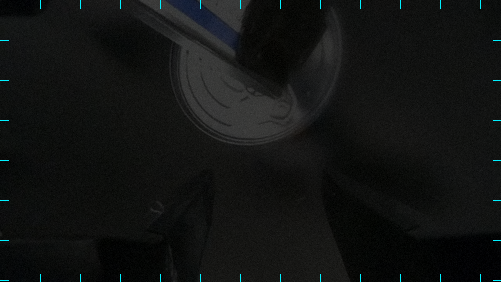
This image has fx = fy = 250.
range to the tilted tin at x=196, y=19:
3 in
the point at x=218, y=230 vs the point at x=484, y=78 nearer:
The point at x=484, y=78
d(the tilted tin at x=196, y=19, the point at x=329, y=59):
4 in
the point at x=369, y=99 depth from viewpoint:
6 in
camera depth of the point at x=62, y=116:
9 in
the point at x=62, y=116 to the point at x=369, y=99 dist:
9 in
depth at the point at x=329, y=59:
6 in
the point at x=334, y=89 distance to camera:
6 in
